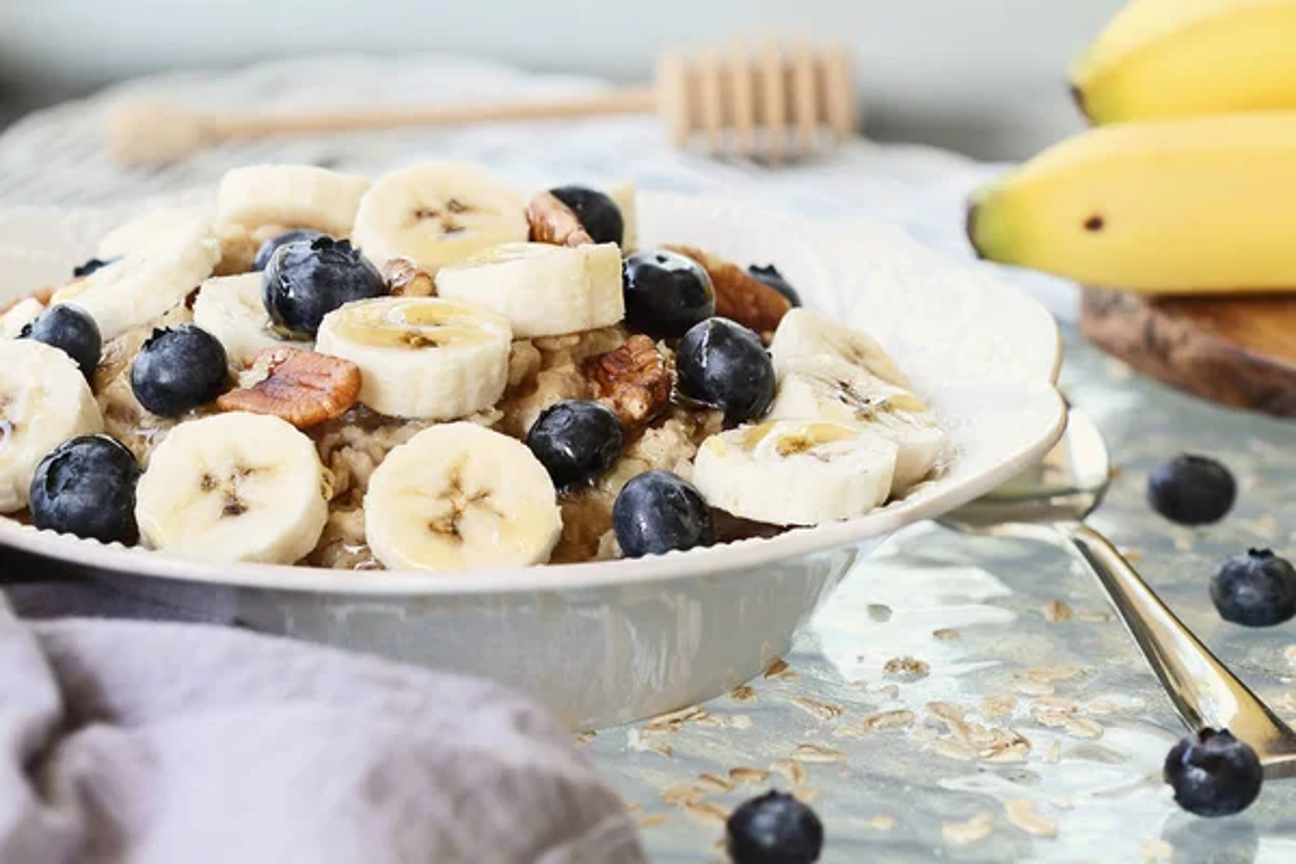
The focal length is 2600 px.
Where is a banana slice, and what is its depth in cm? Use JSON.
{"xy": [461, 502], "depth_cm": 34.9}
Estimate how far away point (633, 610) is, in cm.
33.7
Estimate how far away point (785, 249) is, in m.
0.458
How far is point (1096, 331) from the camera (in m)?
0.510
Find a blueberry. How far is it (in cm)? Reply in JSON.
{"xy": [316, 284], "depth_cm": 37.2}
